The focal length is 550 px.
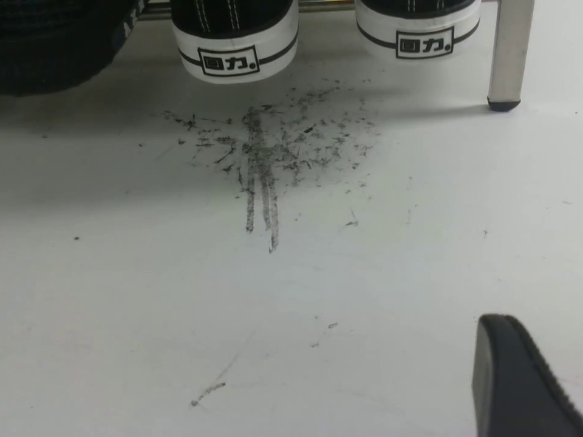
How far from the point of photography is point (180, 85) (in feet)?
1.52

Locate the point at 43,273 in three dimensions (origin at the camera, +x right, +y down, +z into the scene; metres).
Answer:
(-0.144, 0.032, 0.333)

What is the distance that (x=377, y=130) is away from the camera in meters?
0.38

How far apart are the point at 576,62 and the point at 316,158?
21.5 cm

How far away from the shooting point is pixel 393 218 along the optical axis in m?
0.32

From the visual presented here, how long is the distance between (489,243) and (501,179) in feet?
0.18

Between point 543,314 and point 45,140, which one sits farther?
point 45,140

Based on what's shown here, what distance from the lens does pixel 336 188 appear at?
34.6cm

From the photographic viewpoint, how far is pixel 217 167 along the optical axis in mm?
379

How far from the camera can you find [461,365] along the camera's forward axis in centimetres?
24.8

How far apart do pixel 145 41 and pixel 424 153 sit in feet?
1.02

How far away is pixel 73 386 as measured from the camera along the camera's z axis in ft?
0.90

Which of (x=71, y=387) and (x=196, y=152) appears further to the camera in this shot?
(x=196, y=152)

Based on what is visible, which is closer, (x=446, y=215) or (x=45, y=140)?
(x=446, y=215)

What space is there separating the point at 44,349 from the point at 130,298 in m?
0.05

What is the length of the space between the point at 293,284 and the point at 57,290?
0.14 m

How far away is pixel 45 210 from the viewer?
1.227 ft

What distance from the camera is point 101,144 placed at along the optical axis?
0.42 meters

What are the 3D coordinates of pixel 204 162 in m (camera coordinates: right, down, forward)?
(-0.060, -0.038, 0.385)

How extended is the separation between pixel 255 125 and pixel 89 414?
227 millimetres

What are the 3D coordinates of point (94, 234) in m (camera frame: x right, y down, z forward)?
(-0.121, 0.010, 0.350)
